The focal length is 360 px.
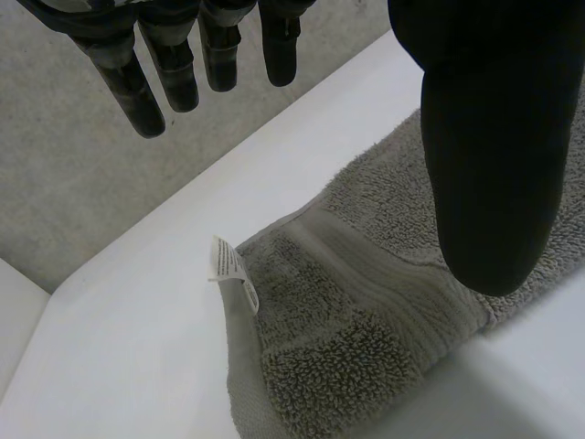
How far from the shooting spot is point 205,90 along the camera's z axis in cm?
62.5

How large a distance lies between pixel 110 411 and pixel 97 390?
1.70 inches

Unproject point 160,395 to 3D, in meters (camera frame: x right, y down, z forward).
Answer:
(-0.106, 0.138, 0.284)

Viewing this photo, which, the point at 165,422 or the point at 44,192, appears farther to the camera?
the point at 44,192

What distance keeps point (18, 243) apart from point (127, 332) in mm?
353

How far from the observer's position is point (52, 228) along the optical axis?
1.985 ft

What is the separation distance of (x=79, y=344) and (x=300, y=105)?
0.50 meters

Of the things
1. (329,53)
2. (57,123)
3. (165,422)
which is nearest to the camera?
(165,422)

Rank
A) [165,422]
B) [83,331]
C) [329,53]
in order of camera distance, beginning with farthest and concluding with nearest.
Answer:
[329,53]
[83,331]
[165,422]

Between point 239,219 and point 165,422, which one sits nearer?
point 165,422

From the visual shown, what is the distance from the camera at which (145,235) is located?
0.58 meters

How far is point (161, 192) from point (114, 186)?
7.7cm

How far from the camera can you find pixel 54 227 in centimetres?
60.6

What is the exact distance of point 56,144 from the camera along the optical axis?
570 millimetres

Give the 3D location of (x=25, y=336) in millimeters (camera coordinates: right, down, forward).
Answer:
(-380, 161, 504)

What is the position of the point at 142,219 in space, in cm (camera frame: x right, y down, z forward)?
(-27.2, -0.5, 64.3)

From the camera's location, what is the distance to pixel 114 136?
0.60 m

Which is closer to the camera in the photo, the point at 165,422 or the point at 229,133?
the point at 165,422

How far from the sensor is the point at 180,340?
330 mm

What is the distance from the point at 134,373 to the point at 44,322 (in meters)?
0.30

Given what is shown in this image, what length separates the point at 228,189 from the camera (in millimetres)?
546

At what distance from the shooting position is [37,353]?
0.46 m

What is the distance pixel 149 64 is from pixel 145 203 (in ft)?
0.77
